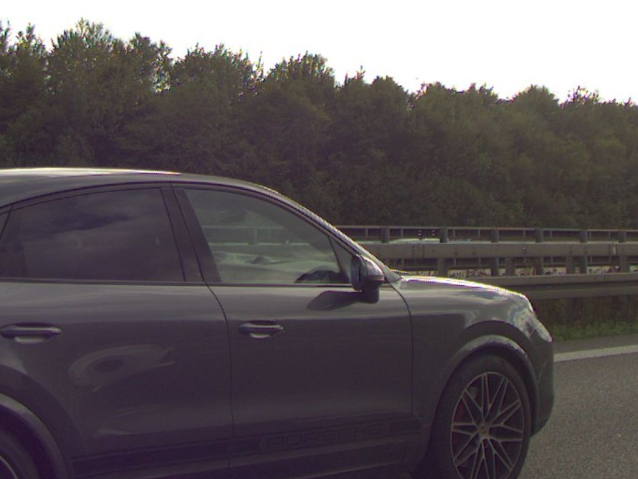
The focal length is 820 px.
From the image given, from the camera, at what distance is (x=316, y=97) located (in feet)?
251

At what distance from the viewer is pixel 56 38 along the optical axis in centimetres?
6353

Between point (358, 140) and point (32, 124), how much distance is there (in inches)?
1205

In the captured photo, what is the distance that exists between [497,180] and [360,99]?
16773mm

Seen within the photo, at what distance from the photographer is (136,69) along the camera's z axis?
2897 inches

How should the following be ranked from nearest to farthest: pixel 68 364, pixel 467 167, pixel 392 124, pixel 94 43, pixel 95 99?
pixel 68 364 < pixel 95 99 < pixel 94 43 < pixel 392 124 < pixel 467 167

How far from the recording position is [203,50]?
76759mm

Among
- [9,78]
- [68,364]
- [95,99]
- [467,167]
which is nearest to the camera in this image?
[68,364]

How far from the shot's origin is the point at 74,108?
59.5m

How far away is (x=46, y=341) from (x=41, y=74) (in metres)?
66.7

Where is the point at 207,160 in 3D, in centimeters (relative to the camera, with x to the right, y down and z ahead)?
(-871, -584, 6336)

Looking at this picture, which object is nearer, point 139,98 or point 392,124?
point 139,98

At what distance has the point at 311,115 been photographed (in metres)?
75.7

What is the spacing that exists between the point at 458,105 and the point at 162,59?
2815 cm

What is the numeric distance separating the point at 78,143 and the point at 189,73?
34.0ft

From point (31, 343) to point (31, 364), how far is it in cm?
12

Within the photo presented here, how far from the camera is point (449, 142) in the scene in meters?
82.4

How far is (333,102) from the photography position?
7612 cm

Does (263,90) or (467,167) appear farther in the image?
(467,167)

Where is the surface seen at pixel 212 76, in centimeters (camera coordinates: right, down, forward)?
(-976, -1428, 7429)

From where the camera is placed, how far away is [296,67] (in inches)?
3124

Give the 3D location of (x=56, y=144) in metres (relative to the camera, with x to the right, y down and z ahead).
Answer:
(-19.01, -6.62, 57.32)

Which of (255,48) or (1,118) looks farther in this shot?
(255,48)
